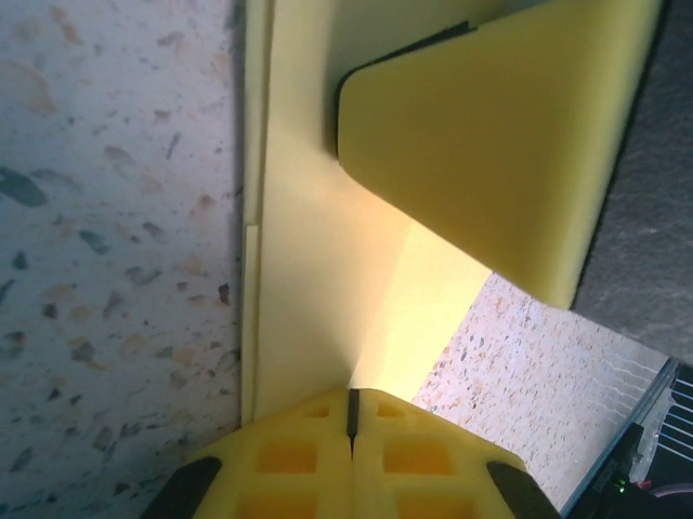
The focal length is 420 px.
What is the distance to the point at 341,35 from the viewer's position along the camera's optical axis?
64 millimetres

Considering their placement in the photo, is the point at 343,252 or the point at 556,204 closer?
the point at 556,204

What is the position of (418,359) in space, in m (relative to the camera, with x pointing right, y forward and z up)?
(0.019, 0.110, -0.026)

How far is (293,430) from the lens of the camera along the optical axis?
0.071 metres

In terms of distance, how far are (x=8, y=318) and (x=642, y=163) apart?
7.0cm

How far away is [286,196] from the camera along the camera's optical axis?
6.6cm

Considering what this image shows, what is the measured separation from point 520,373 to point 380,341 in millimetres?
97

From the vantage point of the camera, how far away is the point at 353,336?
3.46 inches

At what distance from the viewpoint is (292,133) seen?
0.064 metres

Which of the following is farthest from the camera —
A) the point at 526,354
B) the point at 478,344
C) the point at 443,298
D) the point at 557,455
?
the point at 557,455

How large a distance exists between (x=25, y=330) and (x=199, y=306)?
2.1 cm

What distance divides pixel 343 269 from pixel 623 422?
16.59 inches

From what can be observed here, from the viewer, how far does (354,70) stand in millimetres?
67

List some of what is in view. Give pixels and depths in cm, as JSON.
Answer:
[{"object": "thick yellow wedge", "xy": [498, 142], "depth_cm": 4.7}, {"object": "sheet", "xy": [326, 281], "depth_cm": 7.8}]

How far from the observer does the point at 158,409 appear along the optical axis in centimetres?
6.4

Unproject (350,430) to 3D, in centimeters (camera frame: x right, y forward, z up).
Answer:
(0.1, 7.0, -2.9)

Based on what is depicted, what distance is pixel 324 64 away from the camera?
6.4 centimetres

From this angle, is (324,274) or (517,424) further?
(517,424)
